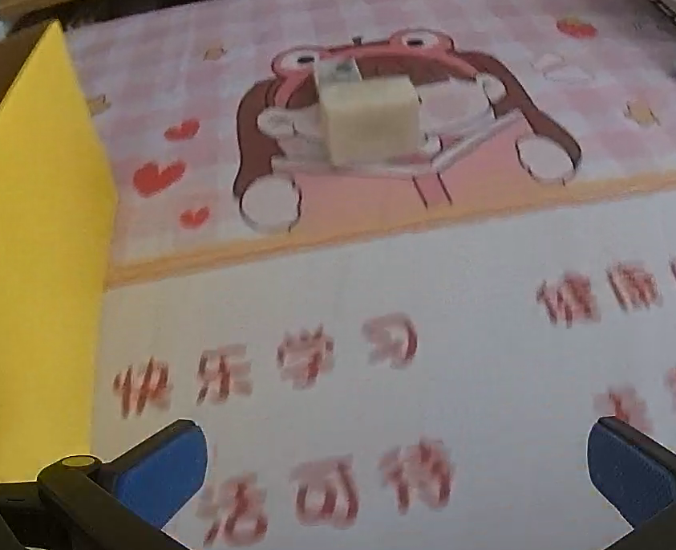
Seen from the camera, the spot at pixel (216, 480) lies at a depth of 22.2 cm.
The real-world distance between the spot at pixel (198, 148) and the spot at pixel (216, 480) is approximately 22.0 cm.
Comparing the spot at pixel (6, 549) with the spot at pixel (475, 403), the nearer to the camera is the spot at pixel (6, 549).
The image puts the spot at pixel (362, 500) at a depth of 21.2 cm.
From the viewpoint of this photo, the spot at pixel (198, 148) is 36.8 cm away.
